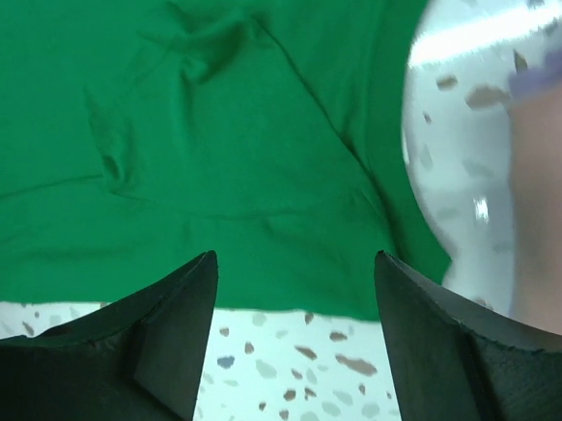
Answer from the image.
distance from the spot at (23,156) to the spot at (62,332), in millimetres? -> ~338 millimetres
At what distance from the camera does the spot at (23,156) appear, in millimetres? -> I'd estimate 346 millimetres.
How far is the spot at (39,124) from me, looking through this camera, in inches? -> Depth: 12.9 inches.
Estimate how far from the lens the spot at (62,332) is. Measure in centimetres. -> The spot at (62,332) sits about 7.4 centimetres away.
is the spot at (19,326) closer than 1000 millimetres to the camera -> yes
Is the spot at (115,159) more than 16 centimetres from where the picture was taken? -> yes
